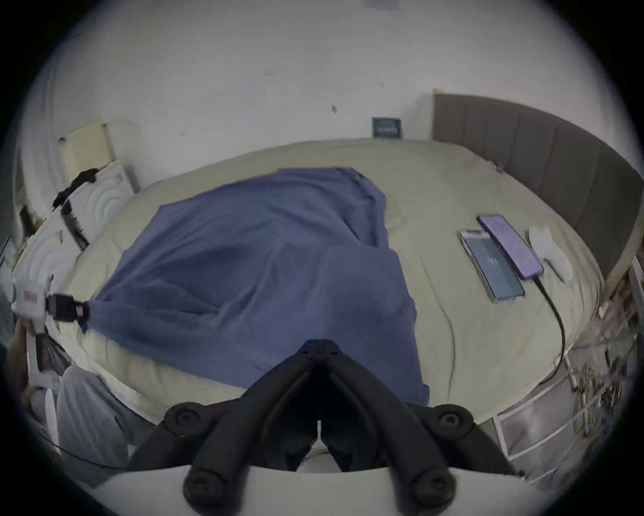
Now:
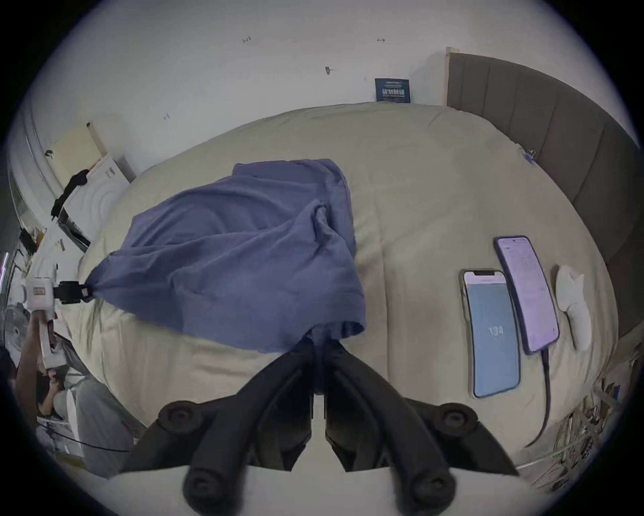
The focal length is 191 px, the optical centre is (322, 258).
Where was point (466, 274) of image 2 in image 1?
[461, 232]
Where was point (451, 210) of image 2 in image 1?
[443, 201]
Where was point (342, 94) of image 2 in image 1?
[344, 130]
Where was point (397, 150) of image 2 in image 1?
[398, 168]
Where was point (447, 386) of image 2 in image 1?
[473, 295]
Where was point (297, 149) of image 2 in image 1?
[320, 166]
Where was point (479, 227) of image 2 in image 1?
[464, 210]
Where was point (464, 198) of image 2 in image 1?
[451, 194]
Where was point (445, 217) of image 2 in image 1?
[439, 204]
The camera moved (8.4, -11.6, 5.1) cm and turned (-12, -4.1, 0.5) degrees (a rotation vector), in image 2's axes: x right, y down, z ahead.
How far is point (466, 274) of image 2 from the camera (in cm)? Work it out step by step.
Match in image 1: (461, 232)
Lens distortion: too large to triangulate
Depth ≈ 18.1 cm
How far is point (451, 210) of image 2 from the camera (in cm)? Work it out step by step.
Match in image 1: (443, 201)
Lens distortion: too large to triangulate
Depth ≈ 23.0 cm
